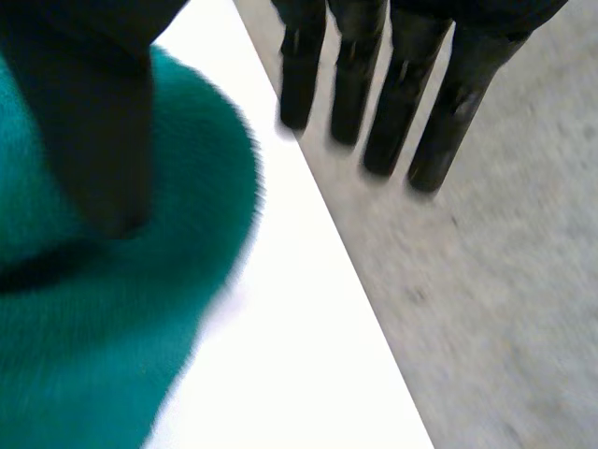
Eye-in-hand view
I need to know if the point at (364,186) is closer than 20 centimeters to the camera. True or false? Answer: false
